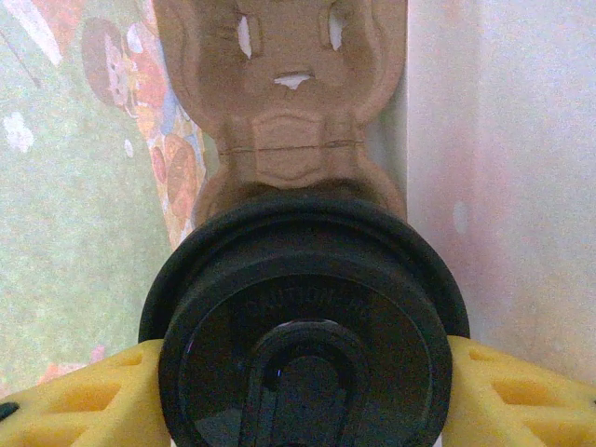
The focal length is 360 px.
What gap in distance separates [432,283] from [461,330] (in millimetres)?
15

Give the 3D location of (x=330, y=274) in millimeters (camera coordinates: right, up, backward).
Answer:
(6, -10, -75)

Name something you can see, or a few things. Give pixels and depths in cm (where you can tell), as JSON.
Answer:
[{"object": "takeout coffee", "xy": [304, 321], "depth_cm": 7.7}, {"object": "brown cardboard carrier", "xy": [292, 101]}]

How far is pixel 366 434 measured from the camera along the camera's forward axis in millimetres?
86

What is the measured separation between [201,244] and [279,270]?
2.4 cm

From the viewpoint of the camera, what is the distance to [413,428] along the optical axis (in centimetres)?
8.4

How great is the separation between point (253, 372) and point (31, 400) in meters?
0.041

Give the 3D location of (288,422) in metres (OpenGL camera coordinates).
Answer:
(-0.003, -0.045, -0.083)

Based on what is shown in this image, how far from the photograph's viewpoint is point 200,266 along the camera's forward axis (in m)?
0.089

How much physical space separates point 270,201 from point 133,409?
0.051 m

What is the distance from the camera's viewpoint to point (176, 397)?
0.260ft

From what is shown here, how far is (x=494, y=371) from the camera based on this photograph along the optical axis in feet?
0.241

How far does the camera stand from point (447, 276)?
0.297 ft

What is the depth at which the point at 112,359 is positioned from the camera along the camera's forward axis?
8.1cm

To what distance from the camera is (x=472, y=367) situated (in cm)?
7.5
